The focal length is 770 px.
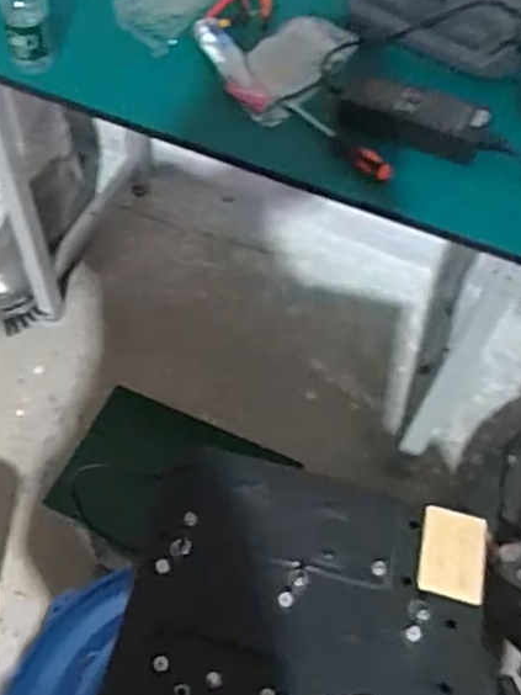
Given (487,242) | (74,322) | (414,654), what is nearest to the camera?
(414,654)

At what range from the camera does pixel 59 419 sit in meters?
1.578

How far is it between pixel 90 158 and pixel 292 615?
5.291 ft

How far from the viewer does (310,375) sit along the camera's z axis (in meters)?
1.666

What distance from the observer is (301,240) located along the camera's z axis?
187.9 cm

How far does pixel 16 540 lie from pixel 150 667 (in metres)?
0.986

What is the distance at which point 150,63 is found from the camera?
108.7 cm

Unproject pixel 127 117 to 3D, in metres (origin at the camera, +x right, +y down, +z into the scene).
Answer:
(-0.182, -0.314, 1.036)

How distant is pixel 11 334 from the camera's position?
1.656 metres

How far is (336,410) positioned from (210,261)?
0.465m

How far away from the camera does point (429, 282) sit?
1.818 meters

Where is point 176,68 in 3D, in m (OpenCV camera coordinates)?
(-0.120, -0.399, 1.091)

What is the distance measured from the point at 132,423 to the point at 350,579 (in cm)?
78.5

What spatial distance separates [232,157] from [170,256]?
2.721 feet

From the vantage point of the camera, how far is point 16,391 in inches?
62.84

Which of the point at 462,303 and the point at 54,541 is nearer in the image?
the point at 54,541

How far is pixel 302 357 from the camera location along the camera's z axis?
1.681 meters

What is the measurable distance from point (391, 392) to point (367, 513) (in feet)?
3.838

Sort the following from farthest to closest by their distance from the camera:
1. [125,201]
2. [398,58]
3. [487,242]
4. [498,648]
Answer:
1. [125,201]
2. [498,648]
3. [398,58]
4. [487,242]

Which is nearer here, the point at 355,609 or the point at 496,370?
the point at 355,609

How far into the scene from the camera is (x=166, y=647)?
1.618ft

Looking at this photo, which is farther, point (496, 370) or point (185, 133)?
point (496, 370)

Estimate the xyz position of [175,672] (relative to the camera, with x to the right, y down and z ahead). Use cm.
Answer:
(-5.4, 20.4, 48.6)
